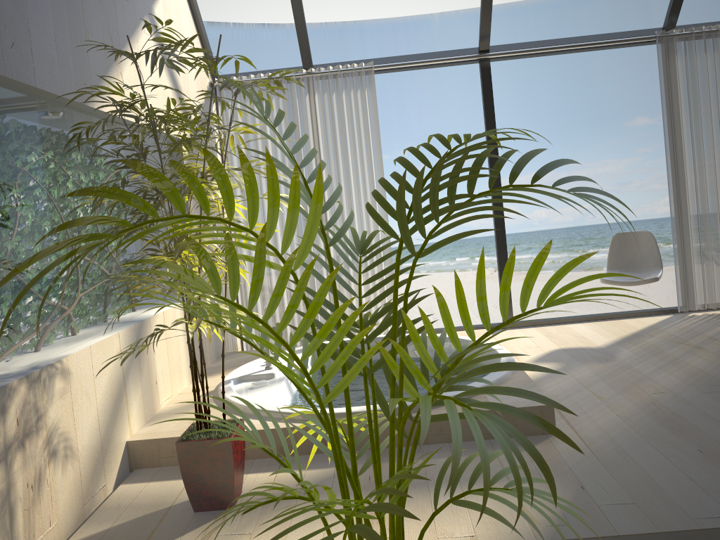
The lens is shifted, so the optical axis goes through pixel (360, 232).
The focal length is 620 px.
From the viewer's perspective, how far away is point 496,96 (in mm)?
14746

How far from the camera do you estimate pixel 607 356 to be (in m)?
3.70

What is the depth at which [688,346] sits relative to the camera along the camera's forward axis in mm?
3749

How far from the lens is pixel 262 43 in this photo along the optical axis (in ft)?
47.0

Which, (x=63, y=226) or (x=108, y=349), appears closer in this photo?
(x=63, y=226)

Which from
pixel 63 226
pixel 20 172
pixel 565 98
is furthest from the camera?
pixel 565 98

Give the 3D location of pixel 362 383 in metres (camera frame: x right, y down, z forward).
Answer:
(0.01, 0.87, 3.58)

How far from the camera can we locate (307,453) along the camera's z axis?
2.64m

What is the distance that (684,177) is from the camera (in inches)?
180

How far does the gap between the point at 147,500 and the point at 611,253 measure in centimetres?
347

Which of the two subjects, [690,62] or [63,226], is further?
[690,62]

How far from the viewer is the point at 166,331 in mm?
3260

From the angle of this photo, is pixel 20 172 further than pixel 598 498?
Yes

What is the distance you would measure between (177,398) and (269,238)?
8.33 feet

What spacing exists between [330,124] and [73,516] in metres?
3.19

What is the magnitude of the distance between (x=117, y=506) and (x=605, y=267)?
13.8 metres

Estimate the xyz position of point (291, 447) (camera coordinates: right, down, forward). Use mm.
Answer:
(-291, 912, 2641)

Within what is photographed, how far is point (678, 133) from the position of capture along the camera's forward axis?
4.57 meters

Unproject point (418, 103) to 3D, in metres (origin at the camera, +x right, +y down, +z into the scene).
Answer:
(1.41, -3.09, 14.92)

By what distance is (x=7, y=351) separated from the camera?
1984mm

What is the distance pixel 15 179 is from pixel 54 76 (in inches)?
18.6

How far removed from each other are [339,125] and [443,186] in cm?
362

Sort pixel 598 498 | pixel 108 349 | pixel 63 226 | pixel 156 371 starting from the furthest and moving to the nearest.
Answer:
pixel 156 371 > pixel 108 349 > pixel 598 498 > pixel 63 226
